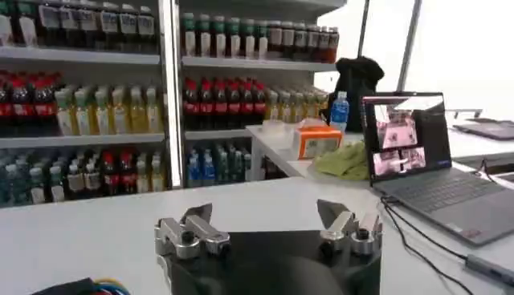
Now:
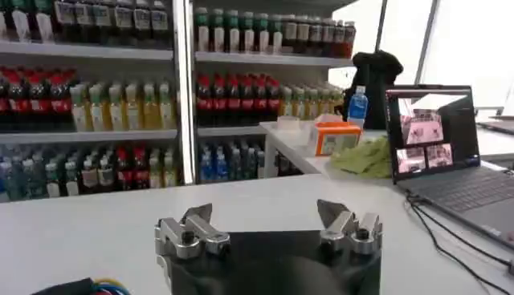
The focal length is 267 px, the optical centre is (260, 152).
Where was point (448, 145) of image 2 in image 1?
[421, 149]
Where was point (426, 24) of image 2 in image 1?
[408, 29]
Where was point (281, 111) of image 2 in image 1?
[267, 114]
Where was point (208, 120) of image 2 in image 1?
[195, 124]
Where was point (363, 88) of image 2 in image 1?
[344, 94]
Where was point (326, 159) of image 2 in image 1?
[308, 162]
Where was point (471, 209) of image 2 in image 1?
[439, 209]
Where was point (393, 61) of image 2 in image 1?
[374, 67]
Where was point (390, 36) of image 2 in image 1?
[372, 42]
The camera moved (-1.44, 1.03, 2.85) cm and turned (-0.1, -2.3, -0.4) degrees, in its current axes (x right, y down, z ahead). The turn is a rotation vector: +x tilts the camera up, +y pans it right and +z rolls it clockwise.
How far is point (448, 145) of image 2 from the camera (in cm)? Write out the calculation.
In image 1: (421, 149)
Lens distortion: small
Without the rotation = (421, 149) rotated by (0.1, 2.3, 0.4) degrees = (436, 150)
Parallax in x = 436 - 448 = -12 px
Pixels from centre = 436 - 260 = 176 px
Depth = (focal length · move right - pixels from centre · move ahead) / parallax = (267 · (-1.44) - 176 · 2.85) / (-12) = (-384.48 - 501.6) / (-12) = -886.08 / (-12) = 73.8 cm
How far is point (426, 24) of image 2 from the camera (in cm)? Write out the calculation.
In image 1: (408, 29)
Lens distortion: small
Without the rotation = (408, 29) rotated by (0.1, 2.3, 0.4) degrees = (423, 27)
Parallax in x = 423 - 426 = -3 px, too small to triangulate
Estimated depth ≈ 222.0 cm
